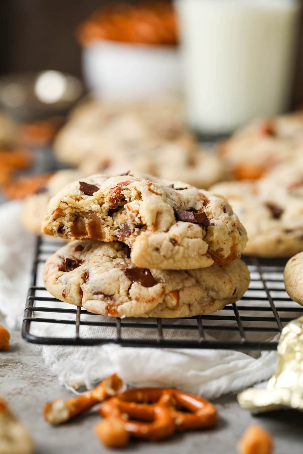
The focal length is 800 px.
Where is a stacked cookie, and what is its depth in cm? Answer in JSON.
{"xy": [144, 247], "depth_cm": 29.5}
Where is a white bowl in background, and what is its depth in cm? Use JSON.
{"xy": [131, 69], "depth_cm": 66.0}
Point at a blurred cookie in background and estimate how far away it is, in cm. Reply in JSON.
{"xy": [118, 126], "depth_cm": 56.2}
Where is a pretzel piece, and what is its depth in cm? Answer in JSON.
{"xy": [151, 415], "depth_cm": 28.1}
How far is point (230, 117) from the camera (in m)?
0.62
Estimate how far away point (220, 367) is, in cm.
30.2
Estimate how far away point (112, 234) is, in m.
0.32
